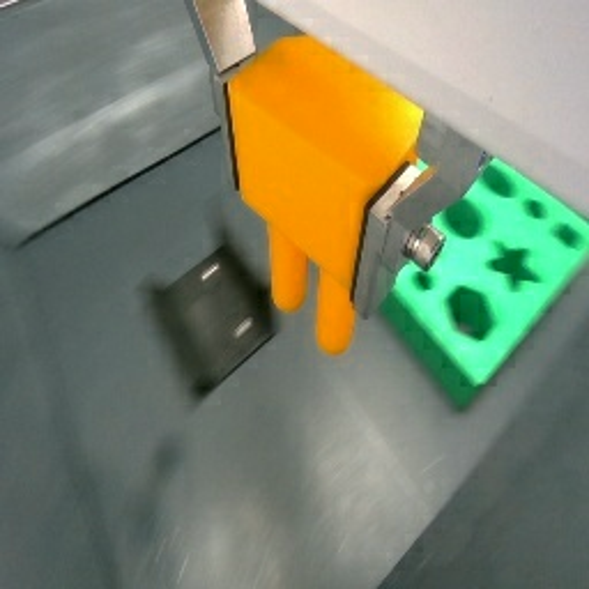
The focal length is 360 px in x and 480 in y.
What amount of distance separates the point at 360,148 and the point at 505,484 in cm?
30.1

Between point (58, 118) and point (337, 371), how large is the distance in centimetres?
45.0

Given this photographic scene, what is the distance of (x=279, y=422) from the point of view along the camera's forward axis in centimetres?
37.1

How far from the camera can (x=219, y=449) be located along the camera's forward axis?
35.9cm

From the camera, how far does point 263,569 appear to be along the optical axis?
1.029 ft

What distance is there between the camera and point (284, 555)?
31.8 cm

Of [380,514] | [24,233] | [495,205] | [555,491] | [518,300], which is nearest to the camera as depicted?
[555,491]

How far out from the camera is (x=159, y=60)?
53.5cm

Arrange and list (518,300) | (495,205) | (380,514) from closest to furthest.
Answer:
(380,514)
(518,300)
(495,205)

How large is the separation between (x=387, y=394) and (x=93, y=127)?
0.48 meters

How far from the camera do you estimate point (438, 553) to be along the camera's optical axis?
0.967 feet

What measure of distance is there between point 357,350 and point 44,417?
1.109 ft

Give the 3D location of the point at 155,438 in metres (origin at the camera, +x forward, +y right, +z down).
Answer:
(0.366, -0.136, 0.111)

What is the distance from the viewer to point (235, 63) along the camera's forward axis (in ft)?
0.47

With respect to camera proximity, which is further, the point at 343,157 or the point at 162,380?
the point at 162,380

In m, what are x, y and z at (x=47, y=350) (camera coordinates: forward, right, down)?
(0.412, -0.279, 0.049)

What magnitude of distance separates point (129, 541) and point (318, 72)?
33.8 cm

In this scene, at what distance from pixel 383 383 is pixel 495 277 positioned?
148mm

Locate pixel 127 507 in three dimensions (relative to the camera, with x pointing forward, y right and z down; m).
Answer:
(0.337, -0.152, 0.152)

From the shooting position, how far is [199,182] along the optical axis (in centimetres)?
52.9

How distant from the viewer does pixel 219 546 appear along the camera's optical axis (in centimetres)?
32.2

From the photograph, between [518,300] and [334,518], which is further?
[518,300]

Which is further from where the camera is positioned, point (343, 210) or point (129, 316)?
point (129, 316)
